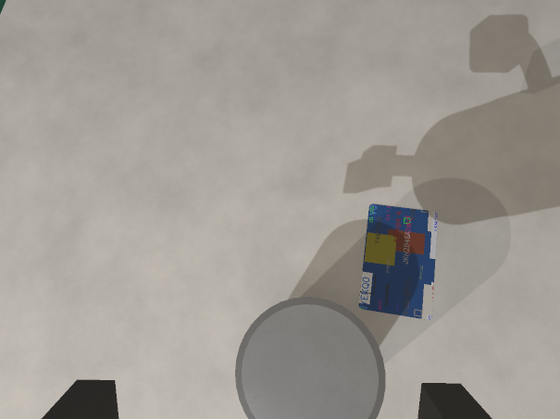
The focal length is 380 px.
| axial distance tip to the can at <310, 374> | 8 cm. |
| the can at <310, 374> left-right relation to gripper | Right. |
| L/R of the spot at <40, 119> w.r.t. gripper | Left. |
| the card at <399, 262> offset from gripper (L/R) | Right 10 cm. |
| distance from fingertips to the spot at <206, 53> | 36 cm. |
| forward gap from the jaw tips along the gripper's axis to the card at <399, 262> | 20 cm. |
